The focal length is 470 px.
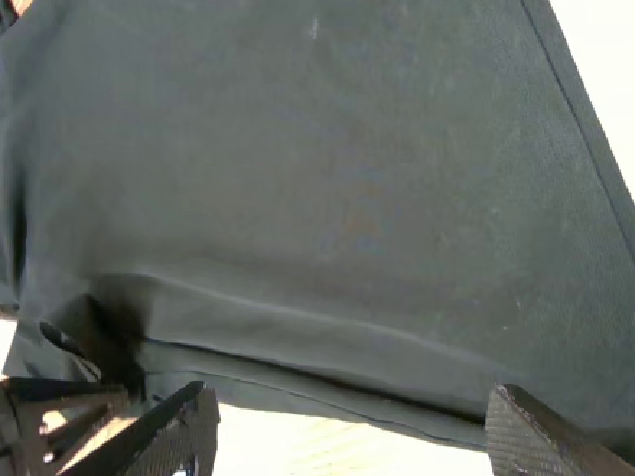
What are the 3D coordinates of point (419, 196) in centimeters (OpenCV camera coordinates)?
(5.4, -2.2, 24.5)

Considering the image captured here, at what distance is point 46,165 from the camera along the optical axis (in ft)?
1.510

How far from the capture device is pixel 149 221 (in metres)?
0.386

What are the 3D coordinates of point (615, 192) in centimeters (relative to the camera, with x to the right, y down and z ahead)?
(12.9, -2.0, 19.2)

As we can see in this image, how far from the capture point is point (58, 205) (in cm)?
46.3

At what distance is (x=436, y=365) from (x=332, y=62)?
0.587 ft

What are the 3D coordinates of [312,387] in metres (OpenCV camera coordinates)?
(-0.003, 0.101, 0.319)

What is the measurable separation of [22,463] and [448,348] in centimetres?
28.4

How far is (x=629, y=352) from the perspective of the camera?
201 millimetres

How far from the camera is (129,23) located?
0.349 m

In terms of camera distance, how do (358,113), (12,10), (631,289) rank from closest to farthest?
(631,289) → (358,113) → (12,10)

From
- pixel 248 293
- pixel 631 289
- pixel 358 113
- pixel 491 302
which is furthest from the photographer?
pixel 248 293

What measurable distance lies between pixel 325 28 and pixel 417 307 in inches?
6.43

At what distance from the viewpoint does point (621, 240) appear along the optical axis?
194mm

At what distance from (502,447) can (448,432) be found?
19.7 cm

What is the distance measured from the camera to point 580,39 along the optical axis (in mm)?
188

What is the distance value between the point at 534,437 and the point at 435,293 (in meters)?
0.184

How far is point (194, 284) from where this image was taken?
369 millimetres

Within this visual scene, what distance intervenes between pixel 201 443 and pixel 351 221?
193mm

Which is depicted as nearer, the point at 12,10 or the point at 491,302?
the point at 491,302

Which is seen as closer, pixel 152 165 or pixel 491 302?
pixel 491 302

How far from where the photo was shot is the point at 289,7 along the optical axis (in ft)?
0.876
